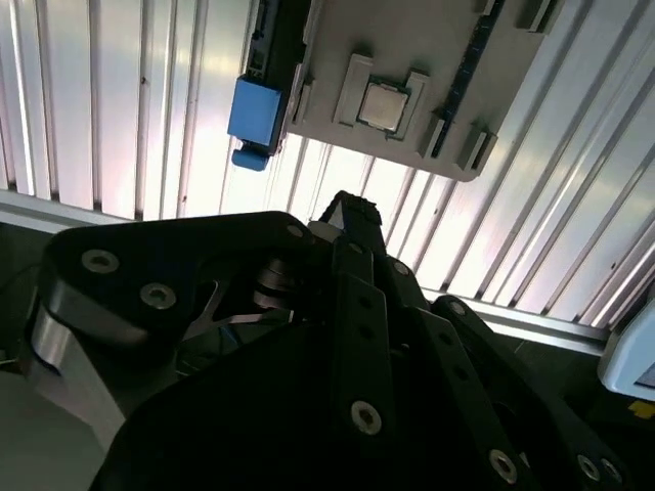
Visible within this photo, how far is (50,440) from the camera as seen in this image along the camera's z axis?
1.466 m

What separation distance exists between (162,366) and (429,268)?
0.374 metres

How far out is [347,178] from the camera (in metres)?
0.374

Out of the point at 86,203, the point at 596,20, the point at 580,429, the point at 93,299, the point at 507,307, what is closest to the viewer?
the point at 93,299

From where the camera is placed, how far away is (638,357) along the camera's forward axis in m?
0.425

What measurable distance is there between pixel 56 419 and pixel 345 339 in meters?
1.896

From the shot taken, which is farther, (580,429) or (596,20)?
(596,20)

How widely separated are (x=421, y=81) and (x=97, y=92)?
0.268 meters

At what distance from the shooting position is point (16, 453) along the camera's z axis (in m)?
1.418

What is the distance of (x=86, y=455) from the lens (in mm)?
1416

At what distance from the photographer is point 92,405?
69mm

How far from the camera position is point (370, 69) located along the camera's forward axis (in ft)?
1.029

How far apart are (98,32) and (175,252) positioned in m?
0.323

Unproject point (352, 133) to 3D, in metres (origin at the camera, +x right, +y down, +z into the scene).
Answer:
(0.023, -0.093, 0.343)

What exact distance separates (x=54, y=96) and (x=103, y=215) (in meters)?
0.112

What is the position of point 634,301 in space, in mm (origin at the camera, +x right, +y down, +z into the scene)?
(332, 62, 432)

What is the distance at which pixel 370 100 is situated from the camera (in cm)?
32.4

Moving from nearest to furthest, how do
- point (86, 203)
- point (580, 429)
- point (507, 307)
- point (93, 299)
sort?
point (93, 299) → point (580, 429) → point (86, 203) → point (507, 307)

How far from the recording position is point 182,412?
6.0cm

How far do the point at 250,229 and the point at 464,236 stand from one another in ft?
1.107

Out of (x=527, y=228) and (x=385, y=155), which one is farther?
(x=527, y=228)

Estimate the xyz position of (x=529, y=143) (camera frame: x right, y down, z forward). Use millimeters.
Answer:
(179, -88, 354)

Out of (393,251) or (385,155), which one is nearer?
(385,155)
